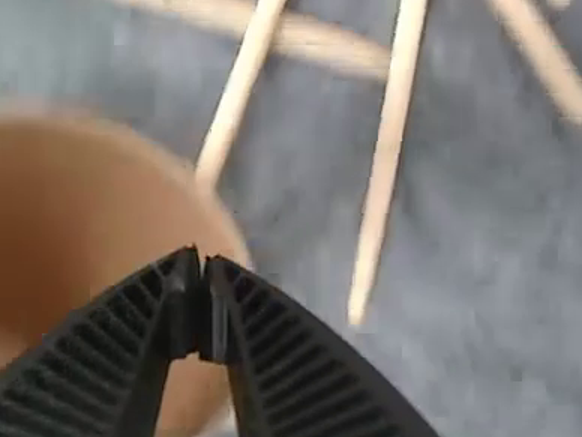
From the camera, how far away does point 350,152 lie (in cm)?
17.0

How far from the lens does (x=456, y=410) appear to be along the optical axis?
0.208 metres

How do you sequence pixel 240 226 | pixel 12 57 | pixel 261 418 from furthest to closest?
pixel 240 226 > pixel 12 57 > pixel 261 418

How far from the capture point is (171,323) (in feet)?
0.390

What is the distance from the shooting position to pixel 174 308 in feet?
0.390

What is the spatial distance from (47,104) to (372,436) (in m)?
0.113

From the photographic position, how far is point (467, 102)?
16.7 centimetres

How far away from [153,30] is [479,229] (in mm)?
98

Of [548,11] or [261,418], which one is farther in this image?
[548,11]

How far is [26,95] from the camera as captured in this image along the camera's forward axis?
0.159m

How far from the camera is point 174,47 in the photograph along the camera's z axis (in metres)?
0.156

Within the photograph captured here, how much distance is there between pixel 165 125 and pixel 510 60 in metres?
0.084

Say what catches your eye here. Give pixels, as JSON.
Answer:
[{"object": "cup", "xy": [11, 257]}]

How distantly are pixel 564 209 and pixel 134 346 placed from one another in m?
0.125

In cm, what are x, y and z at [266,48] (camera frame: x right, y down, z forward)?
(-0.6, -3.9, 15.5)

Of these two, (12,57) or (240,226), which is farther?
(240,226)

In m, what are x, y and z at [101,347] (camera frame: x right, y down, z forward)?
(-0.029, 0.020, 0.103)

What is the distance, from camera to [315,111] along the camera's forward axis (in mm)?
165
